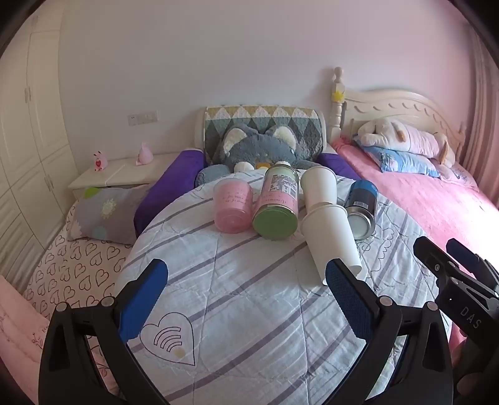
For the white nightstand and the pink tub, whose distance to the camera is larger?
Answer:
white nightstand
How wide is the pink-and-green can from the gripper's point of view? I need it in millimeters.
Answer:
59
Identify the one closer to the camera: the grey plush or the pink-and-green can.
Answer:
pink-and-green can
